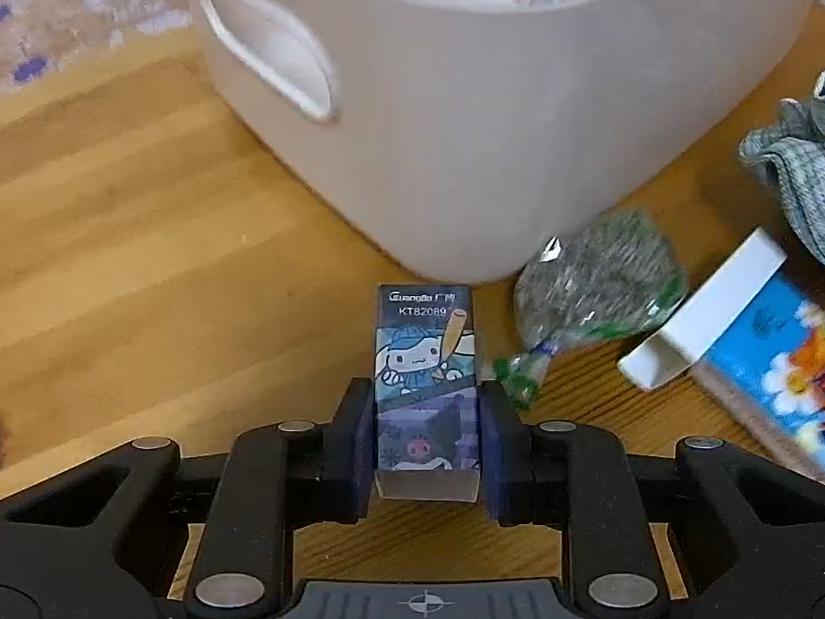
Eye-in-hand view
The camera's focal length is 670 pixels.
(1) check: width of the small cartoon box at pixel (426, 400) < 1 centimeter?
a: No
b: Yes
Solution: a
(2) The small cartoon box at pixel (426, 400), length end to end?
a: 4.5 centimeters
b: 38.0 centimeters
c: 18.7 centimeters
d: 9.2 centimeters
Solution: a
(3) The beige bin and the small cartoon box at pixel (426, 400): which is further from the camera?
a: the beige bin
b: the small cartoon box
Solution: a
